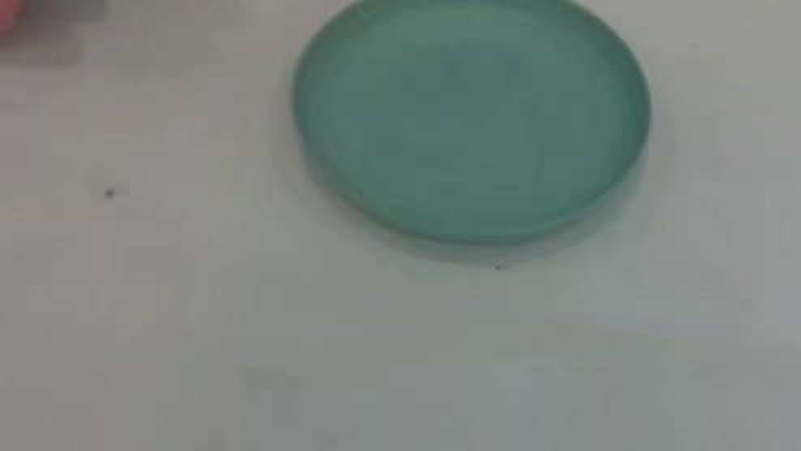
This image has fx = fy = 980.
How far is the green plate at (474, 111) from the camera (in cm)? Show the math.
Real span ≈ 20.3 cm
Opposite edges: (295, 111), (649, 111)
Span in the image = 649 - 295 = 354 px
Depth = focal length * real span / span in the image = 980 * 20.3 / 354 = 56.2 cm
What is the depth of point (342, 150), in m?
0.56
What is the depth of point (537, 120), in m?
0.58
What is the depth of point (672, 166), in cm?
57.3
